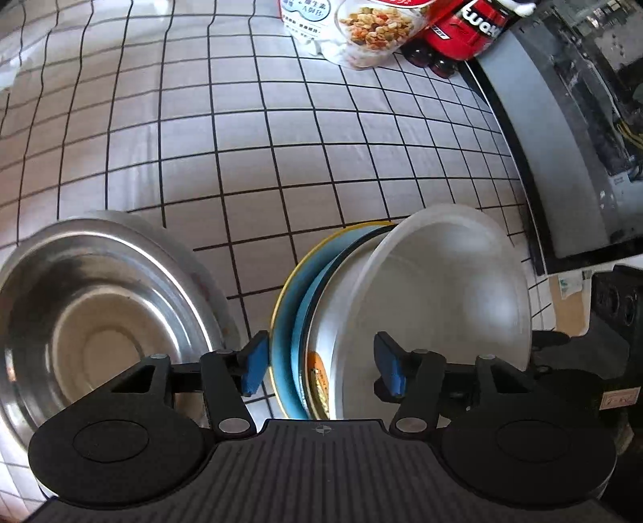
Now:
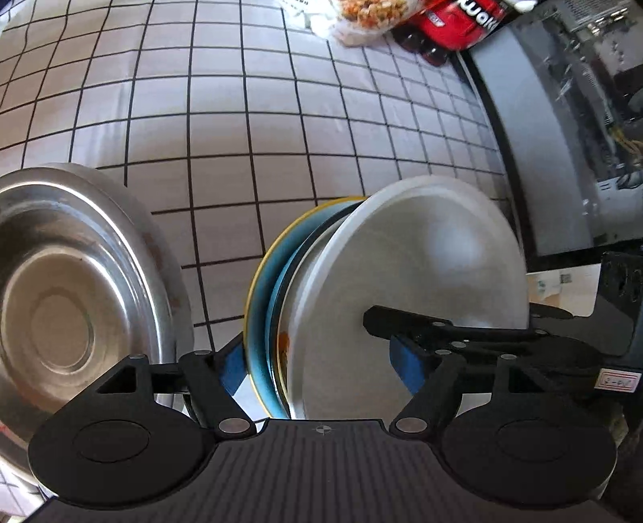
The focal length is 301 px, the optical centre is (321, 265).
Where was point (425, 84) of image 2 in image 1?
[437, 98]
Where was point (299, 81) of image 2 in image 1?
[318, 110]
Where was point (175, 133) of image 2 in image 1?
[206, 172]
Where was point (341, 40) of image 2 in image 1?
[353, 63]
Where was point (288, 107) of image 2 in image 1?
[310, 138]
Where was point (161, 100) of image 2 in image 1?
[189, 140]
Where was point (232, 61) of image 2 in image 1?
[251, 95]
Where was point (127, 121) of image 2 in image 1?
[158, 162]
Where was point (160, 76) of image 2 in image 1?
[184, 116]
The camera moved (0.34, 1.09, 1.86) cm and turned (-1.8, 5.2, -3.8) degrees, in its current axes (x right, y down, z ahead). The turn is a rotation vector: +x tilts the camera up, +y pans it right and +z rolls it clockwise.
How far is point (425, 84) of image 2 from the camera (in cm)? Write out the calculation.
Match in image 1: (437, 98)
Lens distortion: too large to triangulate
Depth ≈ 32.5 cm
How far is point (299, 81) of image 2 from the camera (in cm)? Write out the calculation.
Match in image 1: (318, 110)
Lens distortion: too large to triangulate
Depth ≈ 24.1 cm
